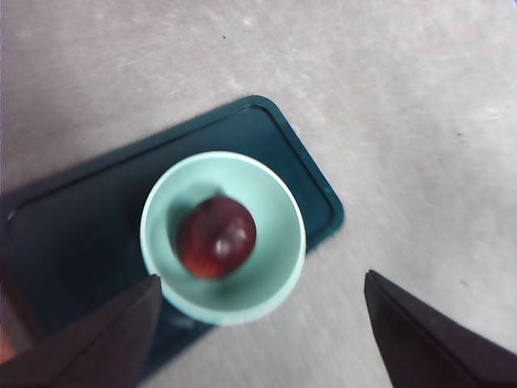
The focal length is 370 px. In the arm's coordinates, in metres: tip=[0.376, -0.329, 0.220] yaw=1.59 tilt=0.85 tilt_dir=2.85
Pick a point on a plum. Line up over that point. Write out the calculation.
Plum: at (216, 236)
Where the gripper would land: (186, 331)
Error right in the image ≈ 0.008 m
Error up in the image ≈ 0.060 m
Image right, in the arm's axes = (cos(yaw), sin(yaw)) = (cos(1.59), sin(1.59)) = (-0.019, 1.000)
Image up, in the arm's axes = (-sin(yaw), cos(yaw)) = (-1.000, -0.019)
Move = error right × image right + error up × image up = 0.008 × (-0.019, 1.000) + 0.060 × (-1.000, -0.019) = (-0.060, 0.007) m
Target = tip + move = (0.376, -0.329) + (-0.060, 0.007) = (0.316, -0.322) m
Distance to move = √((-0.060)² + 0.007²) = 0.060 m
Already lined up (within 0.02 m)? 0.060 ≥ 0.02, so no
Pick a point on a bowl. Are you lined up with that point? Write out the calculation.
Bowl: at (275, 271)
Where the gripper would land: (186, 331)
Error right in the image ≈ 0.060 m
Error up in the image ≈ 0.043 m
Image right, in the arm's axes = (cos(yaw), sin(yaw)) = (cos(1.59), sin(1.59)) = (-0.019, 1.000)
Image up, in the arm's axes = (-sin(yaw), cos(yaw)) = (-1.000, -0.019)
Move = error right × image right + error up × image up = 0.060 × (-0.019, 1.000) + 0.043 × (-1.000, -0.019) = (-0.044, 0.059) m
Target = tip + move = (0.376, -0.329) + (-0.044, 0.059) = (0.332, -0.270) m
Distance to move = √((-0.044)² + 0.059²) = 0.074 m
Lined up (within 0.02 m)? 0.074 ≥ 0.02, so no
